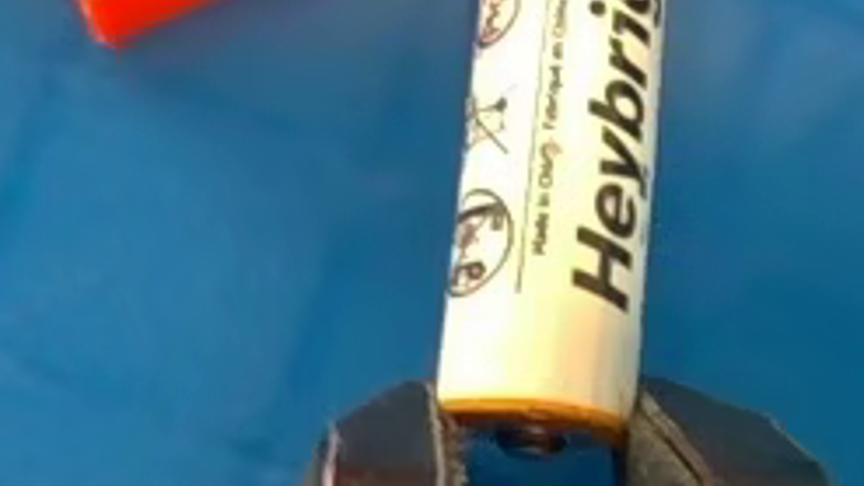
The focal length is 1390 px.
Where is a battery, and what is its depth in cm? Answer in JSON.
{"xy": [557, 96], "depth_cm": 10.0}
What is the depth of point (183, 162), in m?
0.117
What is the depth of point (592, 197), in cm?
9.8
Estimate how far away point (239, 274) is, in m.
0.115
